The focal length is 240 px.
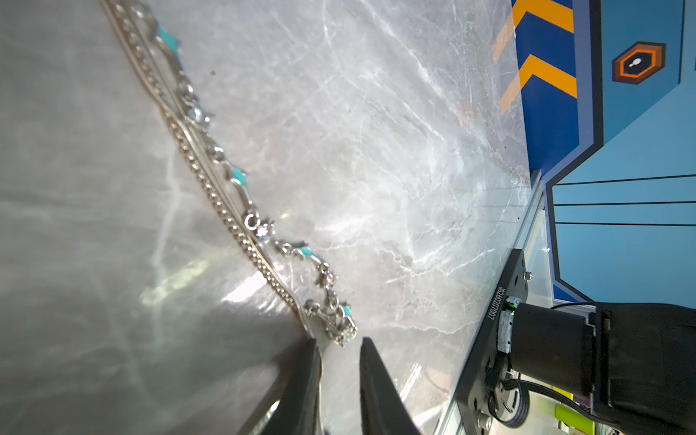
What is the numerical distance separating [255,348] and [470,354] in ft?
0.661

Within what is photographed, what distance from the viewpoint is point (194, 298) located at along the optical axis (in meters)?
0.070

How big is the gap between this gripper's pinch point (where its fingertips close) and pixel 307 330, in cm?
1.5

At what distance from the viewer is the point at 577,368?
19.7 cm

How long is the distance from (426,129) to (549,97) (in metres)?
0.369

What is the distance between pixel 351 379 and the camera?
0.369 feet

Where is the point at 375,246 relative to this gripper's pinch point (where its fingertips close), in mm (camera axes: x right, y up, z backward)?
(18, 35, -29)

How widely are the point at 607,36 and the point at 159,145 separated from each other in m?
0.510

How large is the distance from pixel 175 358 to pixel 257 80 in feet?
0.273

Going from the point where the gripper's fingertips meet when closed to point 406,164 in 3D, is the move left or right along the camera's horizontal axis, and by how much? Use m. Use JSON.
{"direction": "right", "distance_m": 0.039}

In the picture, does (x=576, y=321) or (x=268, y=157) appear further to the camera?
(x=576, y=321)

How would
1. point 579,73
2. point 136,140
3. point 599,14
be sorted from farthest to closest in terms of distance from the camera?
1. point 579,73
2. point 599,14
3. point 136,140

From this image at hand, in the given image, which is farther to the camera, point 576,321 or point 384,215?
point 576,321

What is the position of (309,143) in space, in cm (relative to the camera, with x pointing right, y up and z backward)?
(-1.2, 2.6, -9.7)

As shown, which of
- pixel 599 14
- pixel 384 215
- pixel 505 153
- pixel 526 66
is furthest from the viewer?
pixel 526 66

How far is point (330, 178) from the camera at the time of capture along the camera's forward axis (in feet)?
0.342

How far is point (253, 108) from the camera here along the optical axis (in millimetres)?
82

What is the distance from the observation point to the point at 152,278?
0.209 ft

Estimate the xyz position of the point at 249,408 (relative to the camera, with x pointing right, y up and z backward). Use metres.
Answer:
(-0.030, -0.061, -0.081)

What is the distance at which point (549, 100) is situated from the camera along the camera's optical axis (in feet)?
1.250

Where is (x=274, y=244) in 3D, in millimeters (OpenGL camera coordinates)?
(-23, -10, -87)

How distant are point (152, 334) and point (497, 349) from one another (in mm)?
278

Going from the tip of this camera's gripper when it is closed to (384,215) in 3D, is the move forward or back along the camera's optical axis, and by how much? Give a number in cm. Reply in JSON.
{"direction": "forward", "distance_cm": 3.4}

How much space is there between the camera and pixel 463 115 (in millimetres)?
200

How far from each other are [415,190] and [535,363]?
0.202 m

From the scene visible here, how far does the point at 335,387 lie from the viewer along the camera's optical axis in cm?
10.6

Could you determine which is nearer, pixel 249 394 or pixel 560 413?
pixel 249 394
